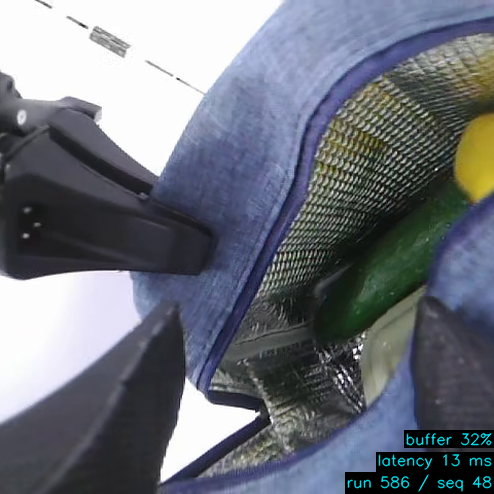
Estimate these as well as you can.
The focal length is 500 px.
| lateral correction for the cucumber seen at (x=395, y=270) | Right. |
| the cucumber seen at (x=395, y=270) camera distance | 26.3 centimeters. |
